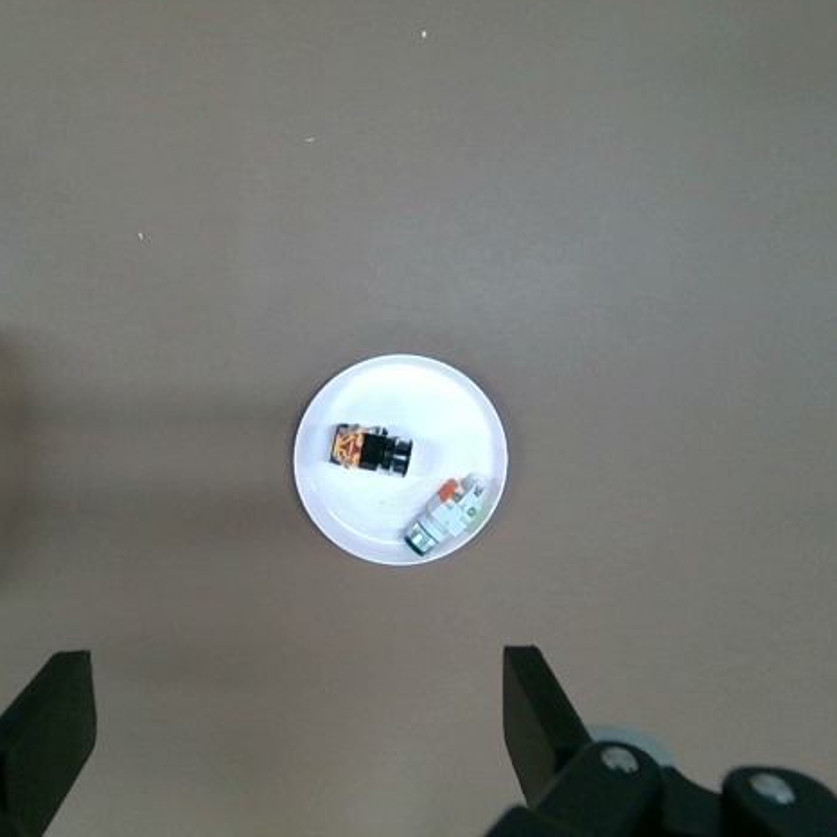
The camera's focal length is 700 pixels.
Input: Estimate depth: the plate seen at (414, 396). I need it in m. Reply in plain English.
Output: From the lens, the plate seen at (414, 396) is about 0.612 m away.
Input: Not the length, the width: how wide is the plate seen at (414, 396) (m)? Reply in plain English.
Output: The plate seen at (414, 396) is approximately 0.186 m in width.
